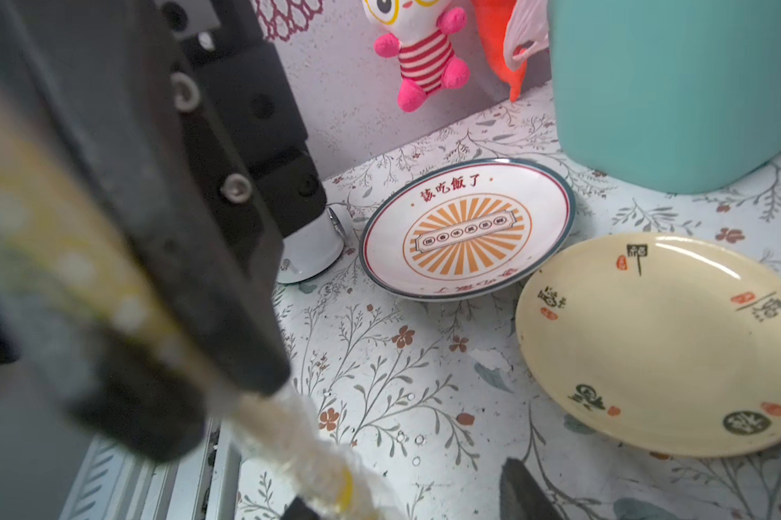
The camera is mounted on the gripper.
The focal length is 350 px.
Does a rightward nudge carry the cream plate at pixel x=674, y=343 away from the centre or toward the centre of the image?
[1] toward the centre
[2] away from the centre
2

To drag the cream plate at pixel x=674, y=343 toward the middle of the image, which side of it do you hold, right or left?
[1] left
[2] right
1

